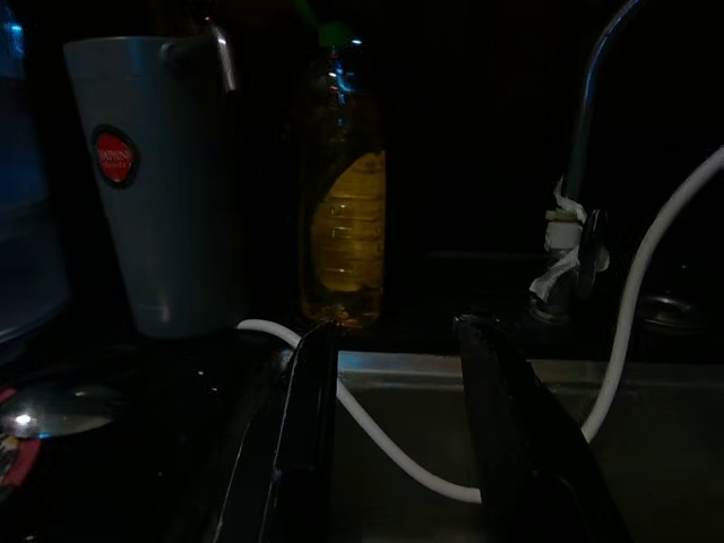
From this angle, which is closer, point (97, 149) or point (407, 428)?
point (97, 149)

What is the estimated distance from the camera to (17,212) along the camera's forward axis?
374 millimetres

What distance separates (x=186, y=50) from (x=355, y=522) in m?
0.41

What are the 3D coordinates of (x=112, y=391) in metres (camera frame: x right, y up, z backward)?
(-0.162, -0.083, -0.296)

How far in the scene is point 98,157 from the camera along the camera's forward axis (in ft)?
1.15

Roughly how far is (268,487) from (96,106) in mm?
363

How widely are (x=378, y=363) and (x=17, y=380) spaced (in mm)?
264

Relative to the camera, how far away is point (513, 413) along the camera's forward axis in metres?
0.07

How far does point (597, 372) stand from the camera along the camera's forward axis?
39.4 centimetres

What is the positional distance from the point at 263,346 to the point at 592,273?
282mm

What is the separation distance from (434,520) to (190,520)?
24.7 cm

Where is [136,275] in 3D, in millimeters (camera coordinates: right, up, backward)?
(-189, -9, -382)

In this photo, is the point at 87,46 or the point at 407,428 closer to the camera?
the point at 87,46

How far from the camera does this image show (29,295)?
16.25 inches

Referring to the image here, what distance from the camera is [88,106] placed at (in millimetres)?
342

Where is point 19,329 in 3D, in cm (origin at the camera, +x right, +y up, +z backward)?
(-28.8, -5.5, -38.3)

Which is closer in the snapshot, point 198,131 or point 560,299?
point 198,131

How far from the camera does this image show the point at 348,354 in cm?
41.3

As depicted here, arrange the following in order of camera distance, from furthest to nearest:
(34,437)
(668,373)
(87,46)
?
(668,373)
(87,46)
(34,437)

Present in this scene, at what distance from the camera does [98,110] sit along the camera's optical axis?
338mm

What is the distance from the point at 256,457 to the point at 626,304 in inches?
15.11

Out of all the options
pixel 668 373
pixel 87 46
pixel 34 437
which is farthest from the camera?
pixel 668 373

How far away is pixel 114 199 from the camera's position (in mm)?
361
